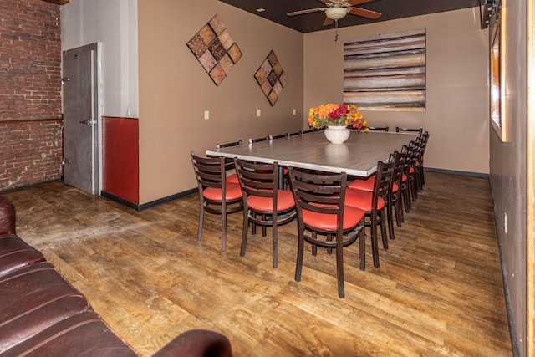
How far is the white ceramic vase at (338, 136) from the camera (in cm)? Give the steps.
Edges: (324, 134), (350, 134)
True size ≈ 28.5 cm
Size in pixels = 350 - 324 = 26 px
Focal length ≈ 330 px
Depth = focal length · true size / size in pixels = 330 · 28.5 / 26 = 361.7 cm
